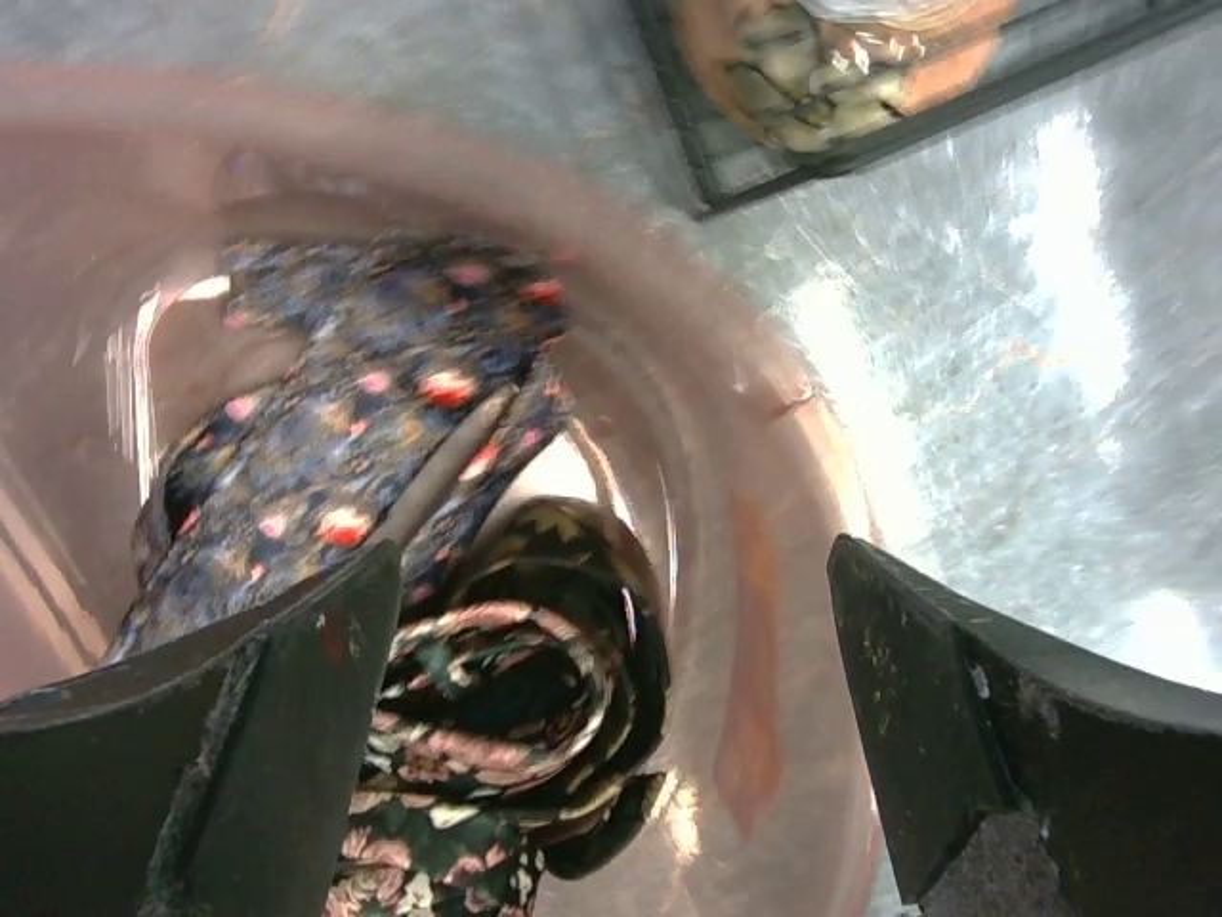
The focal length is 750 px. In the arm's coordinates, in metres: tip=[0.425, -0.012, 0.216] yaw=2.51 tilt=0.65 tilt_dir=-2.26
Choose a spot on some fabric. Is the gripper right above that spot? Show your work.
Fabric: pixel (520, 715)
Where the gripper would land: (599, 399)
Gap right in the image ≈ -0.040 m
Gap up in the image ≈ -0.150 m
Image right, in the arm's axes = (cos(yaw), sin(yaw)) = (cos(2.51), sin(2.51)) = (-0.807, 0.590)
Image up, in the arm's axes = (-sin(yaw), cos(yaw)) = (-0.590, -0.807)
Move = gap right × image right + gap up × image up = -0.040 × (-0.807, 0.590) + (-0.150) × (-0.590, -0.807) = (0.121, 0.097) m
Target = tip + move = (0.425, -0.012) + (0.121, 0.097) = (0.546, 0.085) m
Distance to move = √(0.121² + 0.097²) = 0.155 m
Lined up (within 0.02 m)? 0.155 ≥ 0.02, so no
